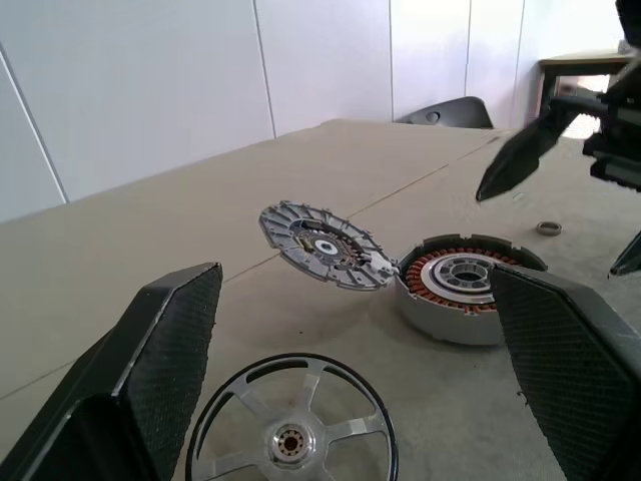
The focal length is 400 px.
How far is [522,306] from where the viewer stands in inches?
3.39

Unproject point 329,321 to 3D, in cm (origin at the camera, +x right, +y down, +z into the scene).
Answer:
(0.5, 5.3, 26.0)

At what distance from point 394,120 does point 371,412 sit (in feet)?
3.095

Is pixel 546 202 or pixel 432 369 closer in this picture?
pixel 432 369

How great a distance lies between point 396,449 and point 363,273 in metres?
0.102

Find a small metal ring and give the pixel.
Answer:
(546, 228)

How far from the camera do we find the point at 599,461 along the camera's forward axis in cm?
6.3

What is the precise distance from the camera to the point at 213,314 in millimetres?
98

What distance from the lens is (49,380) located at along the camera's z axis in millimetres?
236

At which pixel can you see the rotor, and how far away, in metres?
(293, 431), 0.157 metres

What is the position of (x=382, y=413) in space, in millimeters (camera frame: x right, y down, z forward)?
(25, 72, 162)

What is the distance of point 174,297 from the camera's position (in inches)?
2.96

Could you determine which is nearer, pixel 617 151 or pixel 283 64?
pixel 617 151

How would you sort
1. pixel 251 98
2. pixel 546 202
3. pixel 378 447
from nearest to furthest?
pixel 378 447 → pixel 546 202 → pixel 251 98

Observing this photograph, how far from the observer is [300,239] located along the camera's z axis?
0.784 feet

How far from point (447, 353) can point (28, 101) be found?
590 mm

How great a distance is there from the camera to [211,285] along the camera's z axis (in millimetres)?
96

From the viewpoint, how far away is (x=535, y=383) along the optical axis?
0.264 feet

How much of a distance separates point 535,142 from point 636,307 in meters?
0.119
